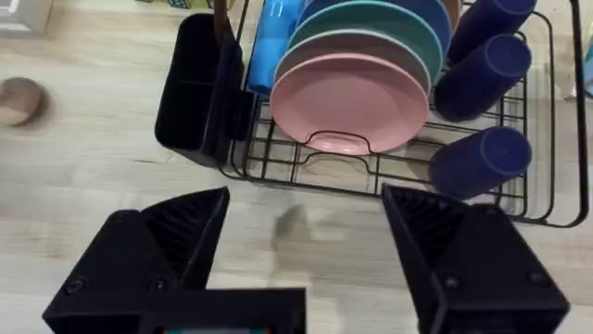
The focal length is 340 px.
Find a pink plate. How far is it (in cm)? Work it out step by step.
Pixel: (348, 93)
Edges: (271, 103), (427, 103)
Size in the image = 427 - 271 = 156 px
True size: about 17.1 cm
Distance = focal length * true size / size in the image = 340 * 17.1 / 156 = 37.3 cm
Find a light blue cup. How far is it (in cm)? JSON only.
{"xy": [271, 27], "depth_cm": 41.3}
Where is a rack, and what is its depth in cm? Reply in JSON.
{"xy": [274, 161], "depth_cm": 46.0}
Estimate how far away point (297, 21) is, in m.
0.378
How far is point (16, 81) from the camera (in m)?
0.478
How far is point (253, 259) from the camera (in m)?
0.433
